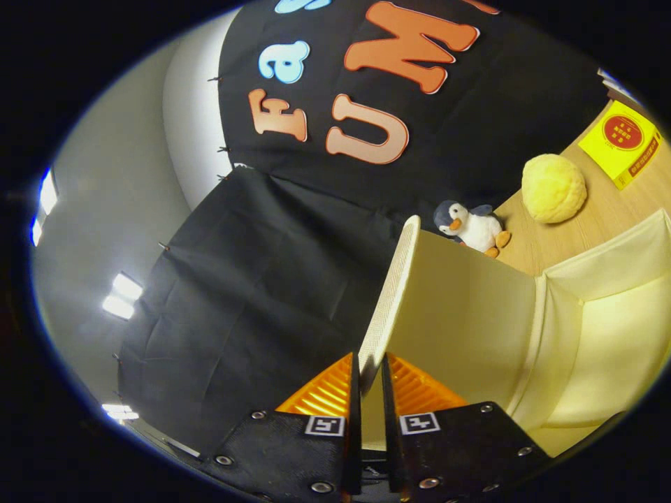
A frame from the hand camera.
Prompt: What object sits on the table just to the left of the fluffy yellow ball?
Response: It is a small plush penguin.

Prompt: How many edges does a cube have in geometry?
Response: A cube has twelve edges.

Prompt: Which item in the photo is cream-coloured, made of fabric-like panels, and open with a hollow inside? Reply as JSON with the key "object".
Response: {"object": "storage bin"}

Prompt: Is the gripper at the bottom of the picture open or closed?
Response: The gripper is nearly closed, with its two fingers close together.

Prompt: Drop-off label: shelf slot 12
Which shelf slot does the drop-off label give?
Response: Shelf slot 12

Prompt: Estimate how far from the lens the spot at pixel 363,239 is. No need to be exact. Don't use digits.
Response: one hundred six centimetres

